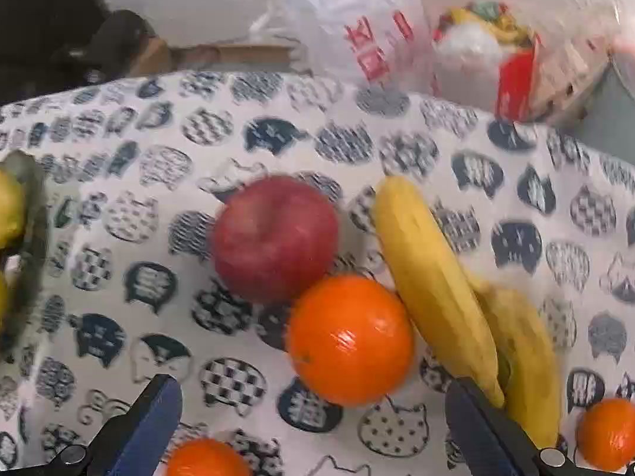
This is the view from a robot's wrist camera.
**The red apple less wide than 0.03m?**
Nope

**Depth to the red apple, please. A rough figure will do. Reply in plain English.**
Its depth is about 0.17m.

